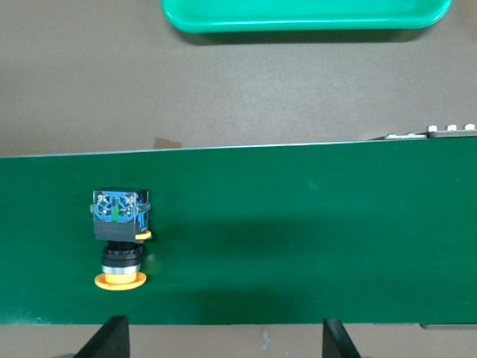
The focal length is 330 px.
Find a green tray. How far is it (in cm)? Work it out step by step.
Position in the image: (192, 16)
Endpoints: (165, 16), (442, 16)
Size in pixels = 442 - 165 = 277 px
True size ~ 24.0 cm
Depth = focal length * true size / size in pixels = 330 * 24.0 / 277 = 28.6 cm
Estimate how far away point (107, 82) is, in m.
0.33
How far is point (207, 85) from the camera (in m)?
0.32
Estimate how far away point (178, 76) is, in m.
0.32
